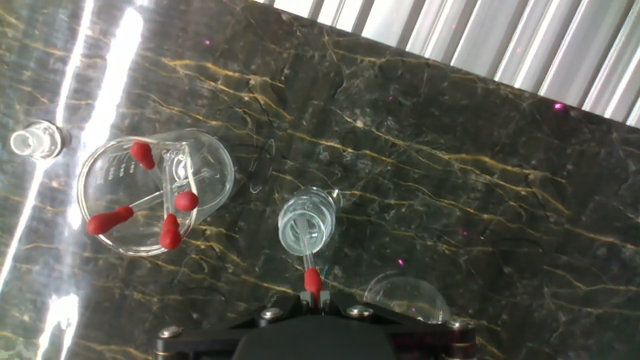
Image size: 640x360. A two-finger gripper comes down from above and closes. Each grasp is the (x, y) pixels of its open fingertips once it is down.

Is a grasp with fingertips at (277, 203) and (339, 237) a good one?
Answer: Yes

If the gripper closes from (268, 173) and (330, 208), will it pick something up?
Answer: No

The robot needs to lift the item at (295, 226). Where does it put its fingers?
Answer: [[271, 202], [345, 237]]

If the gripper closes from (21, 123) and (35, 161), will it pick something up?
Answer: Yes

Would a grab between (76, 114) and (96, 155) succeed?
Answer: No

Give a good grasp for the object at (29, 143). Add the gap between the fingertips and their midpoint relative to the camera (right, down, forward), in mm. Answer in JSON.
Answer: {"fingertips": [[23, 120], [41, 161]], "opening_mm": 40, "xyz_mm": [-269, -32, 420]}

